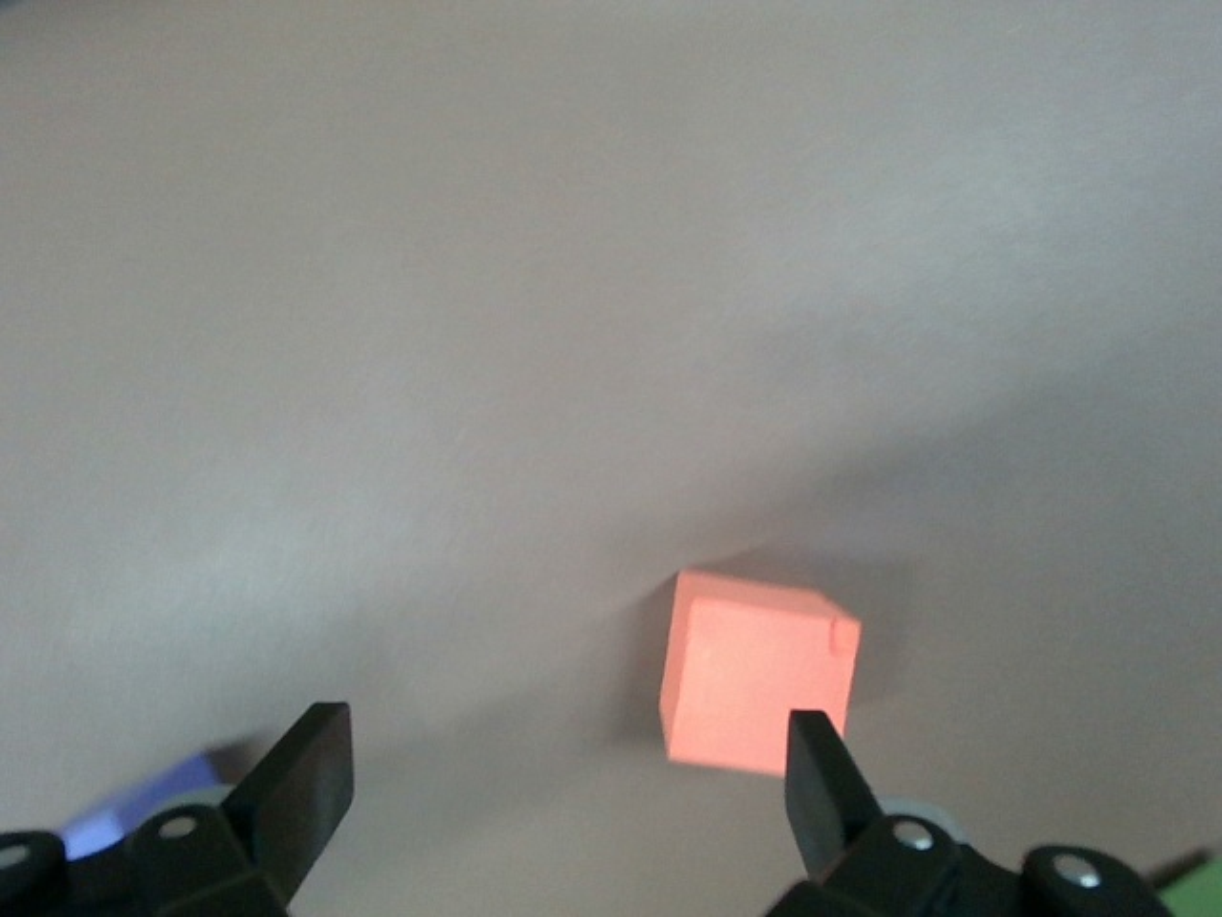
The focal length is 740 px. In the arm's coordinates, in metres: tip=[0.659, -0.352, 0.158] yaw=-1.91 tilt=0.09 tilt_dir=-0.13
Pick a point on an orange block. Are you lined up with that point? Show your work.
Orange block: at (757, 650)
Spot straight below the gripper: (602, 609)
Offset right in the picture ≈ 0.059 m
Offset up in the picture ≈ -0.005 m
Picture right, in the arm's axes = (cos(yaw), sin(yaw)) = (cos(-1.91), sin(-1.91)) = (-0.333, -0.943)
Picture up, in the arm's axes = (-sin(yaw), cos(yaw)) = (0.943, -0.333)
Move = offset right × picture right + offset up × picture up = 0.059 × (-0.333, -0.943) + (-0.005) × (0.943, -0.333) = (-0.024, -0.054) m
Goal = tip + move = (0.659, -0.352) + (-0.024, -0.054) = (0.635, -0.406) m
Length of the move = √((-0.024)² + (-0.054)²) = 0.059 m
Lined up (within 0.02 m)? 0.059 ≥ 0.02, so no
